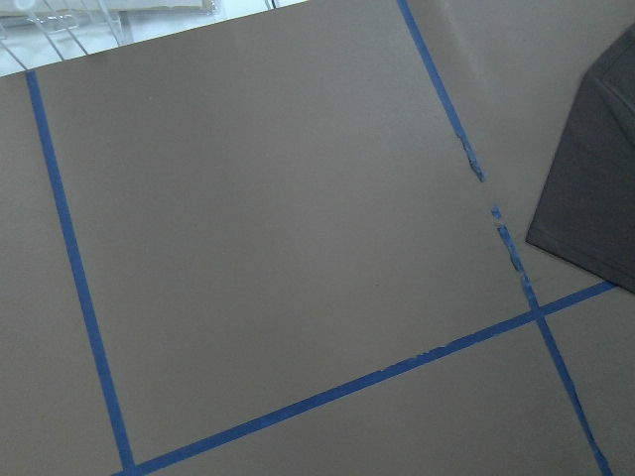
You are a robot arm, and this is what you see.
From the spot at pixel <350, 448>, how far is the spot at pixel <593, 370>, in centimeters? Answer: 24.9 centimeters or so.
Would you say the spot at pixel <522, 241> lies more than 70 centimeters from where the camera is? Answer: no
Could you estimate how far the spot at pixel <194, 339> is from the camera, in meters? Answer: It's 0.422 meters away.
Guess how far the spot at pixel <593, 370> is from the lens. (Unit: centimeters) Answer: 44.8 centimeters, roughly.
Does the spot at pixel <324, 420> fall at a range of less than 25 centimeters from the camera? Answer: no
